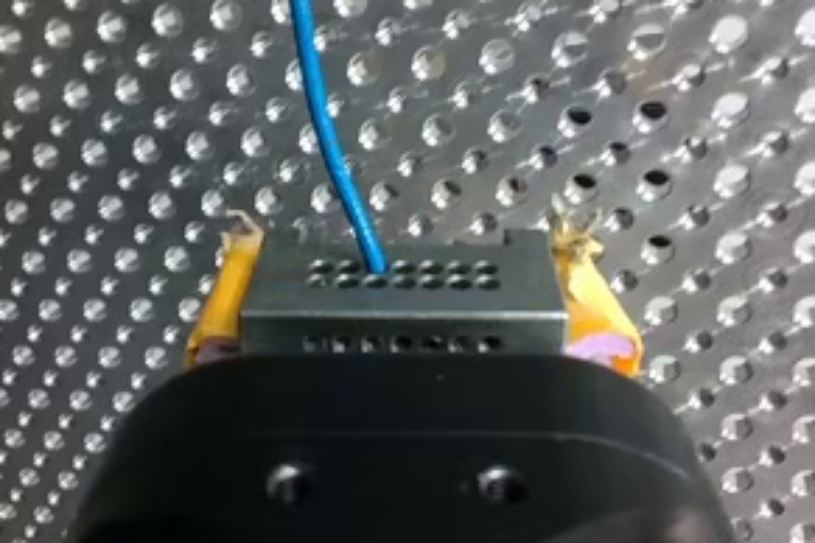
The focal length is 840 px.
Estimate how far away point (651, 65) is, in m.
0.224
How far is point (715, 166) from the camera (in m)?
0.229
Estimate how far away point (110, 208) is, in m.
0.293
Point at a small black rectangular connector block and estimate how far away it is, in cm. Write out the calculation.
Location: (466, 298)
Edge pixels: (250, 291), (558, 291)
Span in pixels = 558 - 250 = 308 px
Real span ~ 4.0 cm
Distance from the camera = focal length * real span / span in pixels = 840 * 4.0 / 308 = 10.9 cm
